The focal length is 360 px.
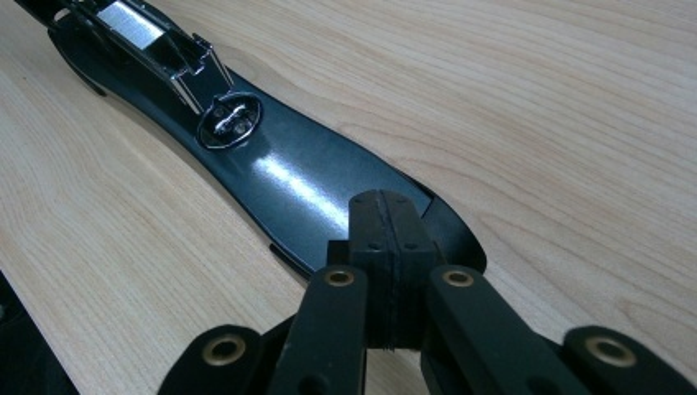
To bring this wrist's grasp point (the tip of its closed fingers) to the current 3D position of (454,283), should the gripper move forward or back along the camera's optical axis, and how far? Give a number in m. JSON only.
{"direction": "back", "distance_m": 0.044}

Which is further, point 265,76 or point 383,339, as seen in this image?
point 265,76

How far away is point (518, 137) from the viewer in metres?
0.141

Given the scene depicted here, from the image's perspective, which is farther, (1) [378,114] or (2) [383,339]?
(1) [378,114]

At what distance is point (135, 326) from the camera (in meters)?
0.126

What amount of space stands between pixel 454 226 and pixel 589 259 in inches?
2.27

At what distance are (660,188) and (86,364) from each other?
0.687ft

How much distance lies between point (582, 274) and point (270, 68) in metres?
0.157

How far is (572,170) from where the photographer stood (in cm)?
13.2

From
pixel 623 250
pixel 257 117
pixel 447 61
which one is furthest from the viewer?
pixel 447 61

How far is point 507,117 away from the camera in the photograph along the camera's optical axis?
0.478ft

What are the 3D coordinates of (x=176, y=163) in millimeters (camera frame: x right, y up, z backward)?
(-75, 15, -157)

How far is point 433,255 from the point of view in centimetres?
7.4

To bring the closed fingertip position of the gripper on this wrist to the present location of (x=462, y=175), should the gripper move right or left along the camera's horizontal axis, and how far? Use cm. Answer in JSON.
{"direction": "right", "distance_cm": 3.5}

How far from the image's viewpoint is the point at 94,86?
178mm

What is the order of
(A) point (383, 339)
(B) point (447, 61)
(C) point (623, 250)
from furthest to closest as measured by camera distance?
(B) point (447, 61) > (C) point (623, 250) > (A) point (383, 339)

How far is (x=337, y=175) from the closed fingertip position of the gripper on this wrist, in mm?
24

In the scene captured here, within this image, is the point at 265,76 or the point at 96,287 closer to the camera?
the point at 96,287

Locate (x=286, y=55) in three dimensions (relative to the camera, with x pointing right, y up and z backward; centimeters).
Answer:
(-3.1, 7.1, -17.9)

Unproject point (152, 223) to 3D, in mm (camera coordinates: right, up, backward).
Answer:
(-80, -11, -145)

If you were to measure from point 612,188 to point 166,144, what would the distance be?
182mm

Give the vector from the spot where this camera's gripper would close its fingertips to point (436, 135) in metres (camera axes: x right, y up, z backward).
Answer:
(0.027, 0.032, -0.034)

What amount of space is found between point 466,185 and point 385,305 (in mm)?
75

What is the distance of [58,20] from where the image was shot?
170 millimetres

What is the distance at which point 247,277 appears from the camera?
129 mm

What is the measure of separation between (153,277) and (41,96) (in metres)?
0.134

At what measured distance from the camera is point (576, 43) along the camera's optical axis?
159 mm
